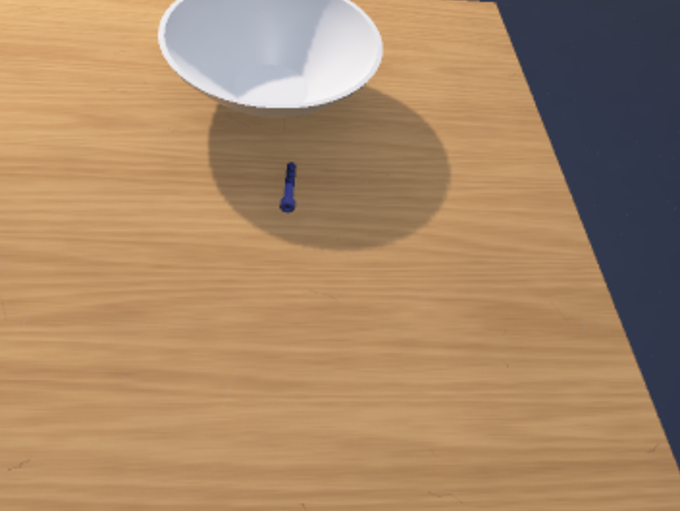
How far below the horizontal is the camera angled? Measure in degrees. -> 52°.
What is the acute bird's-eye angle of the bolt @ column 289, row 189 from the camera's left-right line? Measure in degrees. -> 89°.
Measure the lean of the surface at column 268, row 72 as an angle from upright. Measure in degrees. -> 87°.
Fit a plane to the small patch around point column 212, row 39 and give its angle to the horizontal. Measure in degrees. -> 42°.
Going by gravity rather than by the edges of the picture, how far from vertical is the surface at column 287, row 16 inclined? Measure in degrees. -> 46°.
